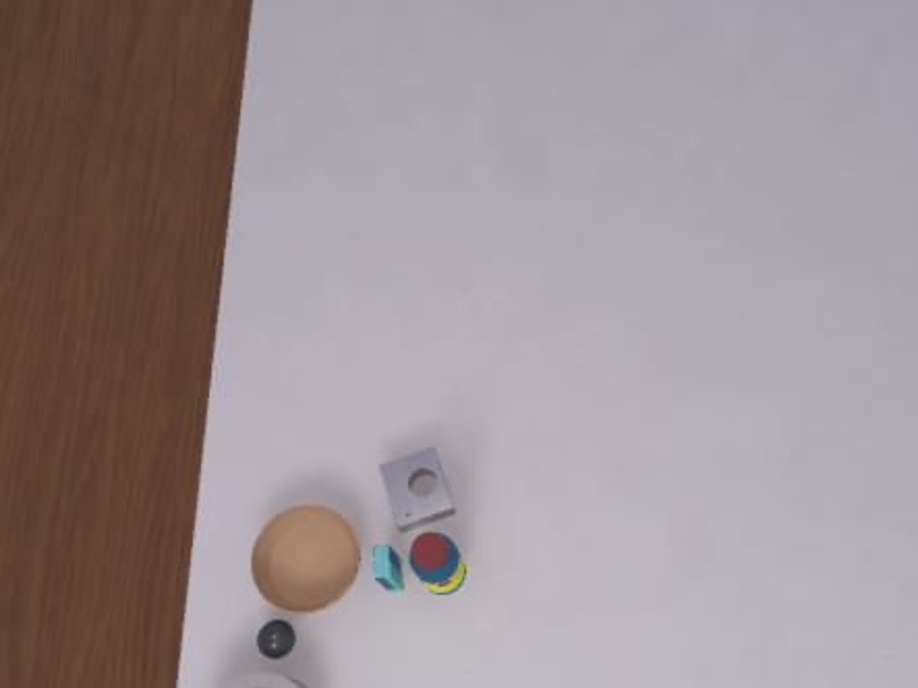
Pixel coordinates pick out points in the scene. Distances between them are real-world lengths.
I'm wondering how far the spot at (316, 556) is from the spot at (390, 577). around 12 cm
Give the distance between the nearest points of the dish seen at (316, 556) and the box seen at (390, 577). around 2 cm
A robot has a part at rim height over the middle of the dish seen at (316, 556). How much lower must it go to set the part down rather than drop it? around 3 cm
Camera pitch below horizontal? around 67°
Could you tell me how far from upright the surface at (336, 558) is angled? around 90°
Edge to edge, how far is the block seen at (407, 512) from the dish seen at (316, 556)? around 4 cm
